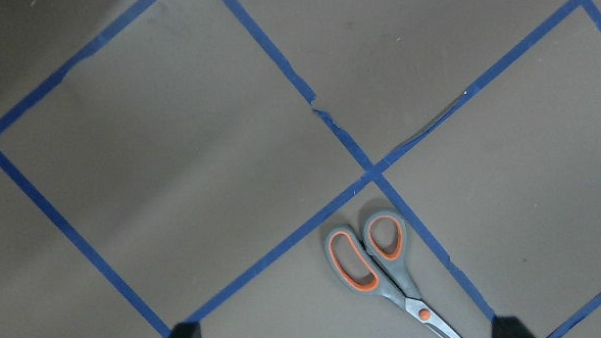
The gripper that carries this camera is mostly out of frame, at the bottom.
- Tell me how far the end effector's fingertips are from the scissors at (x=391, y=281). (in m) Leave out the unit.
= 0.288
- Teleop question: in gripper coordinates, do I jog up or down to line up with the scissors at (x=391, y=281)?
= down
